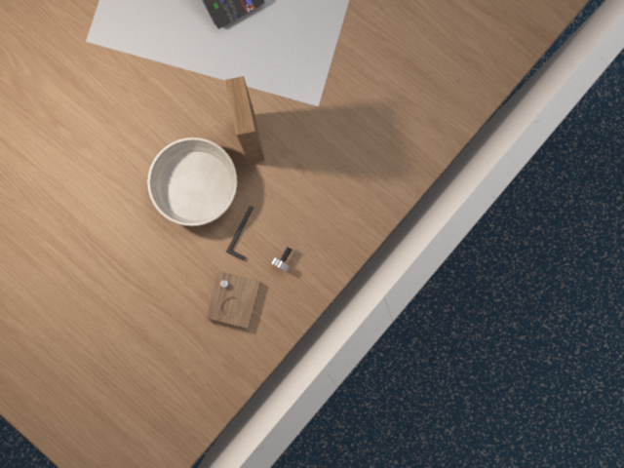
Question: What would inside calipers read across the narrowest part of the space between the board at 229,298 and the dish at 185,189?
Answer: Around 0.074 m

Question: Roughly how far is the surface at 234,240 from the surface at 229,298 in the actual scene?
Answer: Around 0.090 m

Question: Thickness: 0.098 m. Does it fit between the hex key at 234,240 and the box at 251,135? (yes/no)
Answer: No

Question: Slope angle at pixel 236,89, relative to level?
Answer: Around 0°

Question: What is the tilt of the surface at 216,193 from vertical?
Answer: Around 90°

